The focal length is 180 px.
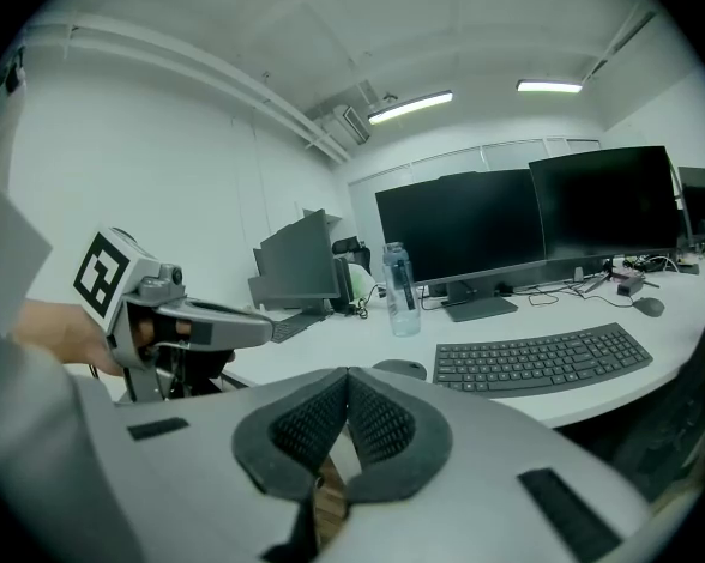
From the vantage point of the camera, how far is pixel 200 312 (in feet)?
0.41

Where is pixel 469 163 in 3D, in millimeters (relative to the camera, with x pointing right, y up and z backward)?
(1809, 1824, -2222)

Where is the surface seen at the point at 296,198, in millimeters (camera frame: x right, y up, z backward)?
(-742, 1113, -2234)

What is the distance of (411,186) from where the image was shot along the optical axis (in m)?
0.51

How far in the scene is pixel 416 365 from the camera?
31.6 centimetres

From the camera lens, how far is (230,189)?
4.605 ft

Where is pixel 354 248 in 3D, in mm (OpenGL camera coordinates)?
(20, 371, -2011)

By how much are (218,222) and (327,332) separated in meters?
1.43

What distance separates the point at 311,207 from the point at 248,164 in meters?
1.05

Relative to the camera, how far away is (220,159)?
128.4 centimetres

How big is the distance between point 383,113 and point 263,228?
213.2cm

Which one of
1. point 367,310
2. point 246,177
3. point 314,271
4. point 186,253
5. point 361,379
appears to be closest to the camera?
point 361,379

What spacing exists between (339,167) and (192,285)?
315.2cm

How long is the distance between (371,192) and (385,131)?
3.824 ft

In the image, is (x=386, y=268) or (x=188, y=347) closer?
(x=188, y=347)

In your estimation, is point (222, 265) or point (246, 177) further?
point (246, 177)

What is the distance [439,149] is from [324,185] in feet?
6.56

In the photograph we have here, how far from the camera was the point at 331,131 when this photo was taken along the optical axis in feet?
7.71

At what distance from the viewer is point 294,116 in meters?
1.68

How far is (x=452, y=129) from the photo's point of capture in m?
2.18

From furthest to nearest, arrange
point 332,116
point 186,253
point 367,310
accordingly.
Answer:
point 332,116 → point 186,253 → point 367,310

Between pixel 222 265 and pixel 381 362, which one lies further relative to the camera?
pixel 222 265

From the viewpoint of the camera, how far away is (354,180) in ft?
10.03
